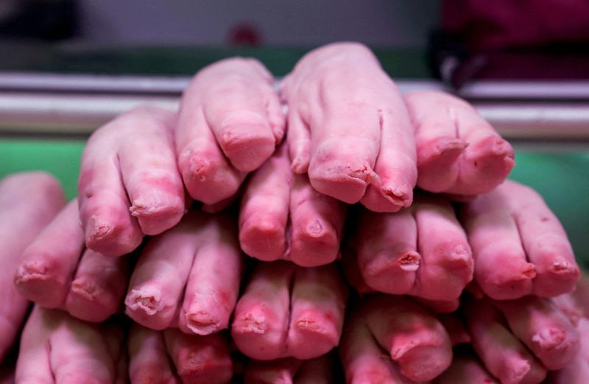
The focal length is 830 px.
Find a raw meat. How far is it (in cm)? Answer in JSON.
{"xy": [350, 128], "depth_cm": 47.2}
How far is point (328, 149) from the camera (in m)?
0.459
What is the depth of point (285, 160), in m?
0.521
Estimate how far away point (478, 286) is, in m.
0.507
